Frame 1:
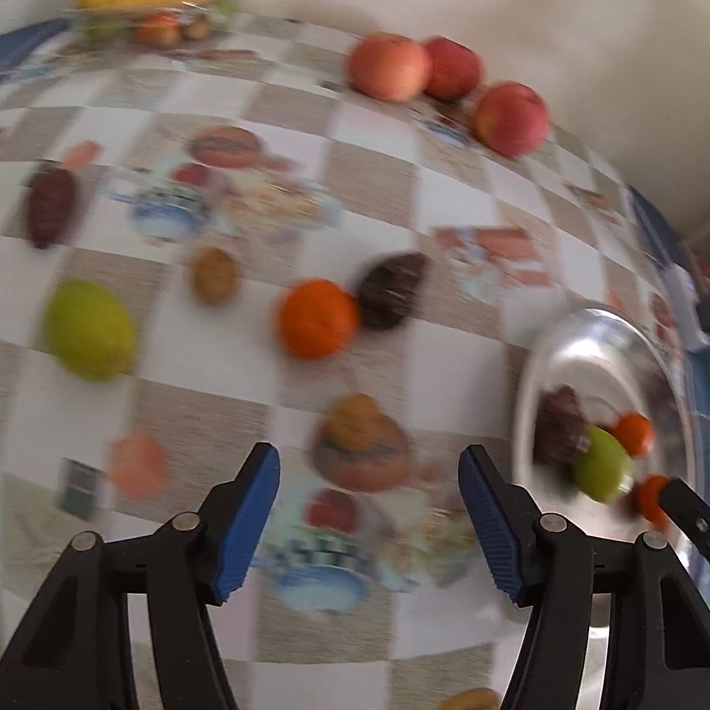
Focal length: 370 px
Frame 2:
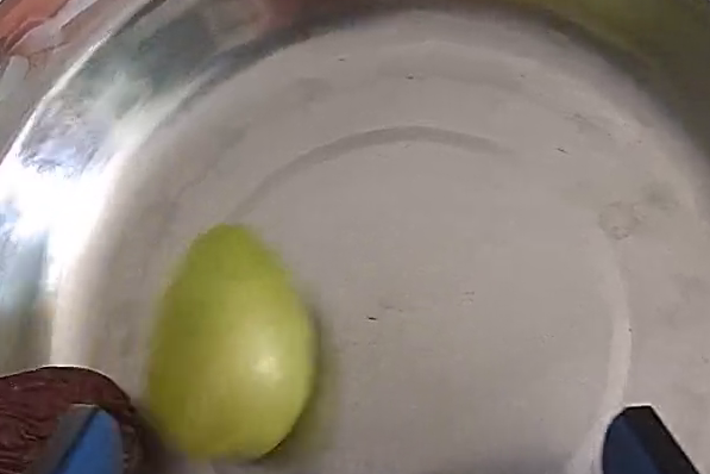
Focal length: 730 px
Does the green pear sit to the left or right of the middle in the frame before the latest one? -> left
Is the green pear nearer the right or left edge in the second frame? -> left
